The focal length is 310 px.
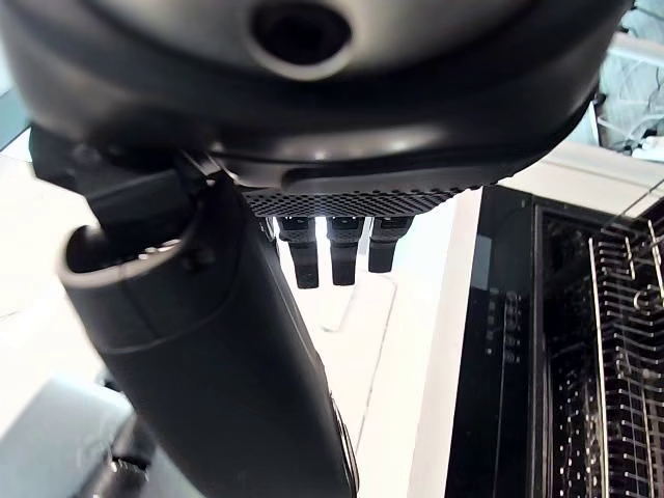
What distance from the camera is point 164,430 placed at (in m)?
0.062

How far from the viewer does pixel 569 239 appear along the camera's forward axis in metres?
0.558

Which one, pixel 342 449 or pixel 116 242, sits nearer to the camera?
pixel 116 242

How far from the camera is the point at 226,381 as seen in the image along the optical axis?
0.200 ft

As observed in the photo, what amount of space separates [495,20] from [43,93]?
6.1 cm

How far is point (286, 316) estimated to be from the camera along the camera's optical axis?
0.223 ft

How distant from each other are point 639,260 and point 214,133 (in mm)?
699

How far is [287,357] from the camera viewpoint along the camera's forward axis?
6.7 centimetres

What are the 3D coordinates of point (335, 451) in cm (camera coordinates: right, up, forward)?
(0.1, -5.0, 8.3)

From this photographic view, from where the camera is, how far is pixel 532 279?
0.516 m

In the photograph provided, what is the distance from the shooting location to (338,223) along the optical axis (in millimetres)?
146

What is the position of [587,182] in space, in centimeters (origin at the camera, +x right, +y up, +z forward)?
(50.4, 15.6, 62.1)

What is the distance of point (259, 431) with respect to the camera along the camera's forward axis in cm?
6.8

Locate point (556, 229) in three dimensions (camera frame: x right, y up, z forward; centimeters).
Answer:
(40.3, 5.7, 56.7)

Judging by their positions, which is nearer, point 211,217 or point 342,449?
point 211,217

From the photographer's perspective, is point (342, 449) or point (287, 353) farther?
point (342, 449)

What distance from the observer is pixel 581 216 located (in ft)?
1.910

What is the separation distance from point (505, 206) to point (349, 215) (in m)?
0.569

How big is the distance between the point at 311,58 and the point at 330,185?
2.3 cm

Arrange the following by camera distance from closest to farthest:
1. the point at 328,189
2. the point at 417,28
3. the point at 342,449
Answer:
the point at 417,28
the point at 328,189
the point at 342,449

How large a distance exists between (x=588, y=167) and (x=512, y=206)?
0.226m

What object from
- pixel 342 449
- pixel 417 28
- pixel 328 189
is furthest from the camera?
pixel 342 449

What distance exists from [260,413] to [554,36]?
7.9 cm
